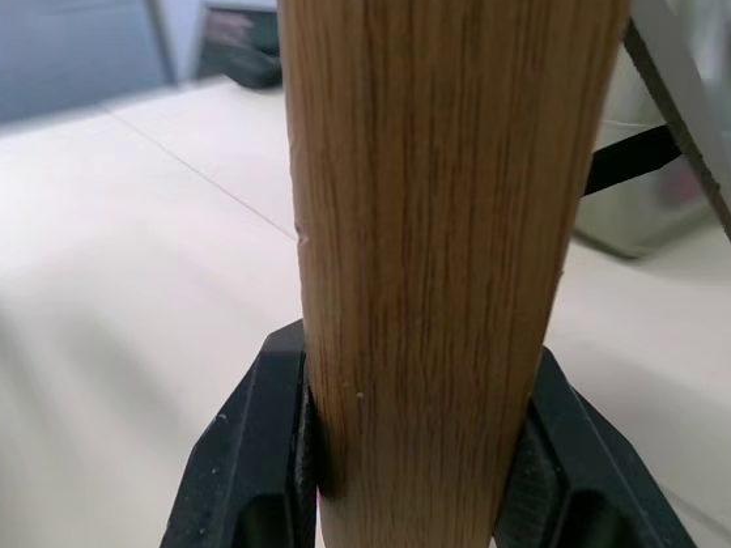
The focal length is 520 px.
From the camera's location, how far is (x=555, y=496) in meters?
0.058

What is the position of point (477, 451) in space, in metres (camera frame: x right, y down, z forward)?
(0.014, 0.023, 0.066)

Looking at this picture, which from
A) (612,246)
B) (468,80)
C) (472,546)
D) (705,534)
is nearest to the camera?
(468,80)

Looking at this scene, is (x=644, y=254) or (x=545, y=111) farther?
(x=644, y=254)

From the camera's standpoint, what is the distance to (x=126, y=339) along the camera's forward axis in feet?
0.787

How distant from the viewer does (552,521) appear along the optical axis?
2.32 inches

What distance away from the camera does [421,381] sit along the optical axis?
0.060 metres

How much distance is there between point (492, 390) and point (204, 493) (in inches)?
1.38

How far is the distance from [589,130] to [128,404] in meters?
0.203

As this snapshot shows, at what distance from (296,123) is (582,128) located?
2.9 centimetres

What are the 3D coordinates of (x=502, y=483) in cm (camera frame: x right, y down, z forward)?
(1.8, 2.8, 7.0)

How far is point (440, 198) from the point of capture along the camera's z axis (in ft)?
0.172

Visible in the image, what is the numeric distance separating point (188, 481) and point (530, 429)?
0.041m

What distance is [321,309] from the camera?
5.9cm

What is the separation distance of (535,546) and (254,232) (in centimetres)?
29.1

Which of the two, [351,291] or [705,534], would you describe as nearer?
[351,291]

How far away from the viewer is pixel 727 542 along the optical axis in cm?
15.0

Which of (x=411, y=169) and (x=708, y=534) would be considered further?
(x=708, y=534)

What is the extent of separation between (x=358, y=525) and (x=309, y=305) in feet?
0.128

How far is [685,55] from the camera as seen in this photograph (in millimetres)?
75

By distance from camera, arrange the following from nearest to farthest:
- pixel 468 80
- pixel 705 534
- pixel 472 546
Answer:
pixel 468 80 → pixel 472 546 → pixel 705 534

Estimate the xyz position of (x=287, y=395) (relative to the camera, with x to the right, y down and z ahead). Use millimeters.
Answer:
(-10, 16, 65)

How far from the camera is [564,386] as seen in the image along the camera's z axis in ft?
0.231
